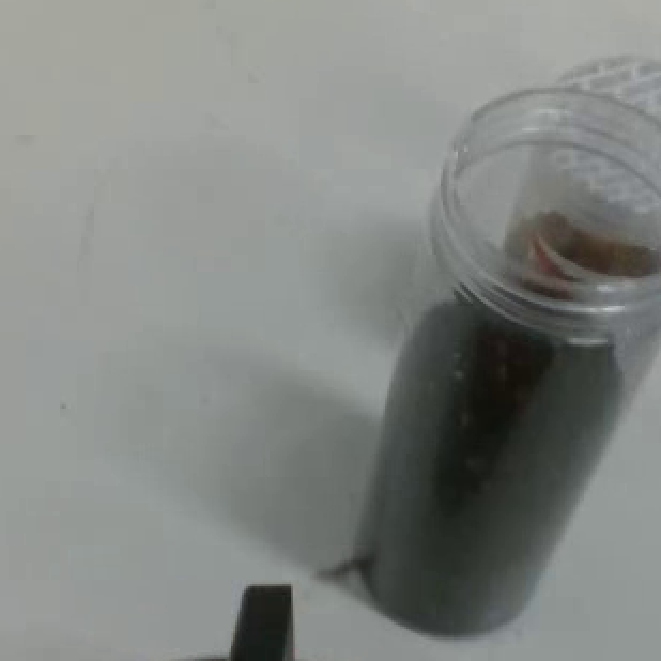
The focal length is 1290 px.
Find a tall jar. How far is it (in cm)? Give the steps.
Position in the image: (570, 214)
Endpoints: (445, 635), (605, 100)
Size in pixels = sqrt((605 - 445)^2 + (635 - 100)^2) = 558 px
Actual size ≈ 17.0 cm
Depth = focal length * actual size / size in pixels = 1290 * 17.0 / 558 = 39.3 cm
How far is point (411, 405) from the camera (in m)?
0.345
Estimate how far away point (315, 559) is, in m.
0.432
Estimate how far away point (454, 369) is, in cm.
31.7
